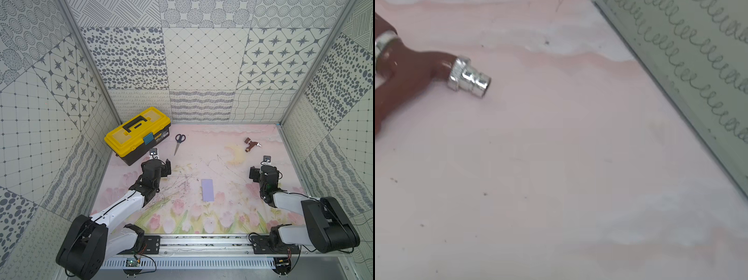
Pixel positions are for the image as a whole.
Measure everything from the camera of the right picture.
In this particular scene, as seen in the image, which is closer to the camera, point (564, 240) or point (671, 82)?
point (564, 240)

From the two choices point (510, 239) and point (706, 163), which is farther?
point (706, 163)

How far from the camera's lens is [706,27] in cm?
41.5

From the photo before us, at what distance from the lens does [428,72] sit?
0.754 ft

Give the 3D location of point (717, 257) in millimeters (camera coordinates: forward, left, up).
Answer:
(244, -86, -66)

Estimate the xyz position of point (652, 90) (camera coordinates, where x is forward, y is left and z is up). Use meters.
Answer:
(0.343, -0.069, 0.038)

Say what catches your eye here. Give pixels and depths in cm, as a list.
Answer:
- dark red tap fitting (396, 79): 21.2 cm

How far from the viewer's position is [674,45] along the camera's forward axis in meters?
0.447

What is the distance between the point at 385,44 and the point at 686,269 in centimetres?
22.6

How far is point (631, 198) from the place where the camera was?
250 mm

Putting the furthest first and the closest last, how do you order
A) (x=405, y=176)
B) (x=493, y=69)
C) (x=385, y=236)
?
(x=493, y=69), (x=405, y=176), (x=385, y=236)

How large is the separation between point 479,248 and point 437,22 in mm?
212

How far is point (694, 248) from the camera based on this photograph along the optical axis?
0.243 metres

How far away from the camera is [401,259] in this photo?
0.161m

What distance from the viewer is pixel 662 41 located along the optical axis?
0.462 metres

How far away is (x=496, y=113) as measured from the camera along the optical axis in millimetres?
257

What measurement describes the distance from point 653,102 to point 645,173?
0.079 meters

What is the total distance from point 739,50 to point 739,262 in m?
0.204
